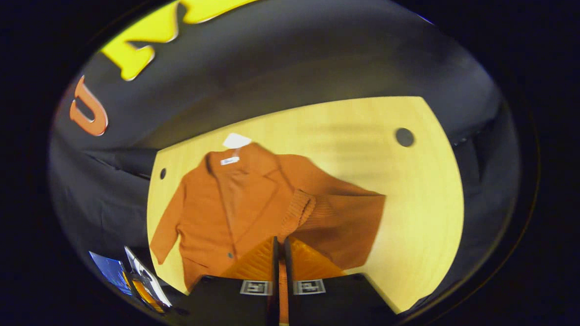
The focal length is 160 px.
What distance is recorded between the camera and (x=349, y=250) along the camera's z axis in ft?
0.747

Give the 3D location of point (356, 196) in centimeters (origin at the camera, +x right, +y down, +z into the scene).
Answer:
(12.7, 7.0, 27.4)

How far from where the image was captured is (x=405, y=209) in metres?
0.243

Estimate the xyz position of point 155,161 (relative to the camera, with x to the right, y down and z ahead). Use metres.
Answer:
(-0.661, -0.019, 0.568)

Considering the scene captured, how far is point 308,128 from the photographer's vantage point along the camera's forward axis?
0.380 m

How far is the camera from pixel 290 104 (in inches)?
15.69

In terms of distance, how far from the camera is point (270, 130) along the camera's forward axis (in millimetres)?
410

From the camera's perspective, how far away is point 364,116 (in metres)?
0.347

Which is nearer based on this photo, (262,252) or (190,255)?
(262,252)

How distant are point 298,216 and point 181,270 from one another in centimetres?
53.3

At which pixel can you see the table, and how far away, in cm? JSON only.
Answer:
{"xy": [409, 196], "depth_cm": 25.0}

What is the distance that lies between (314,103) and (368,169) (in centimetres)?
23.9

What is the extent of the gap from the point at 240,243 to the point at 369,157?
35.7 cm

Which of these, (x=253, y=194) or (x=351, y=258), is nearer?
(x=351, y=258)

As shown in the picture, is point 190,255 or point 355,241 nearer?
point 355,241

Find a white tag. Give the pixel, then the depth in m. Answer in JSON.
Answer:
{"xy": [236, 140], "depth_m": 0.427}

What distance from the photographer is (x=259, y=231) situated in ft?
0.973

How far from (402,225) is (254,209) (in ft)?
1.042

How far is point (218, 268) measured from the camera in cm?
28.6
